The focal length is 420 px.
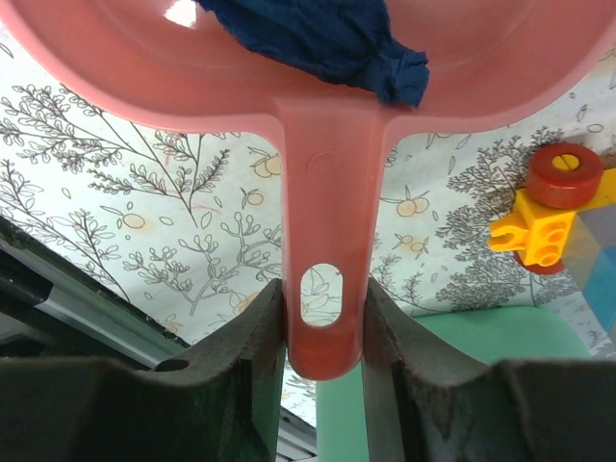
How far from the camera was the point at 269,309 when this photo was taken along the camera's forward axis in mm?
110

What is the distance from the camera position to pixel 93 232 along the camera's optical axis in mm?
190

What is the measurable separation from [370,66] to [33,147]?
0.418ft

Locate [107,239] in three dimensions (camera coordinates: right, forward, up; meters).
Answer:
(-0.092, 0.194, -0.004)

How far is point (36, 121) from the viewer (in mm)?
148

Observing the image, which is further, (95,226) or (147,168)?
(95,226)

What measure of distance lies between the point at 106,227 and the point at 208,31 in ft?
0.368

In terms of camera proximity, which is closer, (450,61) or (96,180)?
(450,61)

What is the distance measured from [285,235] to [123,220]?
0.343 ft

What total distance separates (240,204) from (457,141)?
95 millimetres

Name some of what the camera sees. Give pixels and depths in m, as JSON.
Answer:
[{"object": "bench", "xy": [154, 221], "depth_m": 0.188}, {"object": "pan", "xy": [106, 67], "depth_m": 0.097}]

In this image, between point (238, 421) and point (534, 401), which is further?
point (238, 421)

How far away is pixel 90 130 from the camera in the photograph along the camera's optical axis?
15.2cm

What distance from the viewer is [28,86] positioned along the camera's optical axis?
13.9cm

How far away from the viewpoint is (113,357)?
26.6 centimetres

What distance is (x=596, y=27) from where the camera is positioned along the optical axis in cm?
9.3

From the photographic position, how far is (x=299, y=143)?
10.2 cm

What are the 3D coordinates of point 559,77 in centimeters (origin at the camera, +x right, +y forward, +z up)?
(6.0, 9.6, 3.7)
